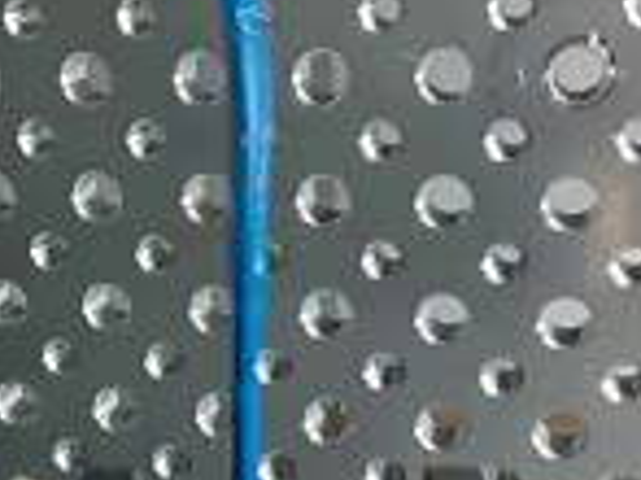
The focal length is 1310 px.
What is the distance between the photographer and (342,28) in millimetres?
212

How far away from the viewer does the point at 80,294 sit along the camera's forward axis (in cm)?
23.5

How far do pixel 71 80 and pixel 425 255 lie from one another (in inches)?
2.61

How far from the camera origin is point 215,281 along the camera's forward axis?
0.23 metres

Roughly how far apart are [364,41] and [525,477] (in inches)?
3.12

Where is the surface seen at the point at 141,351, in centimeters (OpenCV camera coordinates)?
(-3.2, 2.0, 23.5)

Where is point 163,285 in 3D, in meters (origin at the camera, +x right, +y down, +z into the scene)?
(-0.028, 0.008, 0.231)

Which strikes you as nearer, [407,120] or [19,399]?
[407,120]

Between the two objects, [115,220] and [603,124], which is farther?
[115,220]

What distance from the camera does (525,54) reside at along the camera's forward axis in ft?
0.68

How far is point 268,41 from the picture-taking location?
215 millimetres

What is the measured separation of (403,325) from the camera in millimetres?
224

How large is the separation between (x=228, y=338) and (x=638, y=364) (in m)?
0.07

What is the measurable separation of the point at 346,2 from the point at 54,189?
6.1 centimetres

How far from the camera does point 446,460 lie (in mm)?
229

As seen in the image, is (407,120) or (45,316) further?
(45,316)

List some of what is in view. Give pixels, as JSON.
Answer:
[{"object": "cable", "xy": [255, 220]}]

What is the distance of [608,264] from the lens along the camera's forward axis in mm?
214
